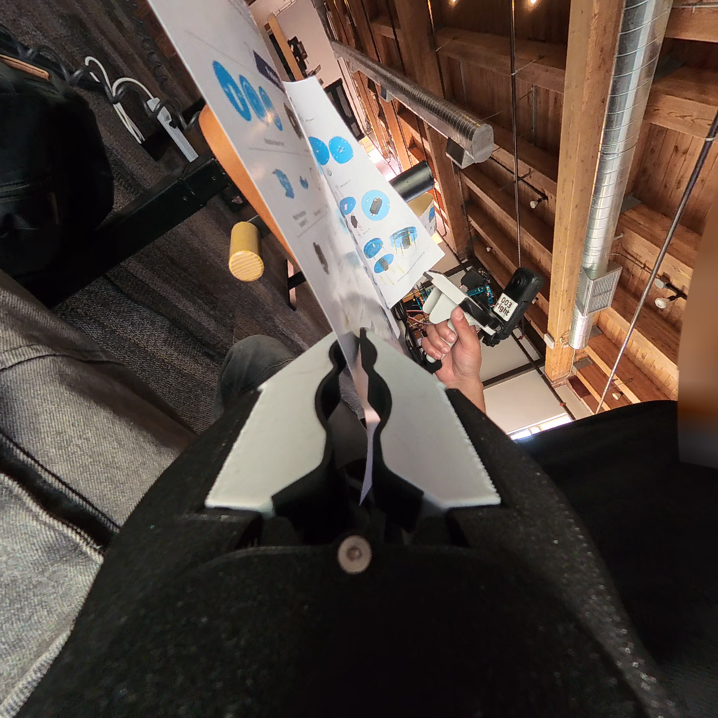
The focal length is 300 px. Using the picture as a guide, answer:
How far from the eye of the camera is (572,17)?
2.335 meters

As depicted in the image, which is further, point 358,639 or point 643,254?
point 643,254

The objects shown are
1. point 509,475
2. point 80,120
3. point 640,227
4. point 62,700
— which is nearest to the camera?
point 62,700

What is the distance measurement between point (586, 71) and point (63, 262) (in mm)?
3704

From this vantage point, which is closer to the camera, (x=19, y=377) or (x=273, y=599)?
(x=273, y=599)

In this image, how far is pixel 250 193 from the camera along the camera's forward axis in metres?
0.193

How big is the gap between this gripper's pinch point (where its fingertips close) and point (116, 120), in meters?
1.720

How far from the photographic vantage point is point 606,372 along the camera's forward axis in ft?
16.317

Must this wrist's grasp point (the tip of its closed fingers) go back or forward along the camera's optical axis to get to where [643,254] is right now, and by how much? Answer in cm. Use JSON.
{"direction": "forward", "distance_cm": 307.5}

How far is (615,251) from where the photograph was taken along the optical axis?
3.912 metres

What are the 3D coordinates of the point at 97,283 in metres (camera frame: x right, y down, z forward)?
(-0.724, -0.209, 0.835)

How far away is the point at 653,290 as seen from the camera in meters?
3.664

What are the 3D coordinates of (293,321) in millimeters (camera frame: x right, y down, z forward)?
(-442, -255, 2042)

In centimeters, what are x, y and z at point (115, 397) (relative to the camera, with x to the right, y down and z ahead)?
(-15.4, 2.4, 19.1)

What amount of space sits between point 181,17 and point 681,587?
1.233 ft

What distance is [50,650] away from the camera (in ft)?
0.402

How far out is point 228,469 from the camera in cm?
7.0

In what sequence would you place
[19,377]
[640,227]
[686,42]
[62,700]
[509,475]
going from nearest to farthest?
[62,700], [509,475], [19,377], [686,42], [640,227]

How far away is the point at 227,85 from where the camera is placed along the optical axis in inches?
4.09

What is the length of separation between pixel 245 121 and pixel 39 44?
1672mm

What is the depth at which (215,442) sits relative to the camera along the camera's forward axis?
77 mm

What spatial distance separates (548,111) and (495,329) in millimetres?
5360

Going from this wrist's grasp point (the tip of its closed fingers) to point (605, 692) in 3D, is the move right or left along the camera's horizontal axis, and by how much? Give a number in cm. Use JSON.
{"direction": "right", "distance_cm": 3.1}

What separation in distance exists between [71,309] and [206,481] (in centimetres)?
96.4

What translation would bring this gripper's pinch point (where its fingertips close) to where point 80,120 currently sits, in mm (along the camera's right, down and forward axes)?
(-385, -316, 265)

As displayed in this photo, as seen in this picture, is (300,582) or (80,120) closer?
(300,582)

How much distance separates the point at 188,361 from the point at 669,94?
150.20 inches
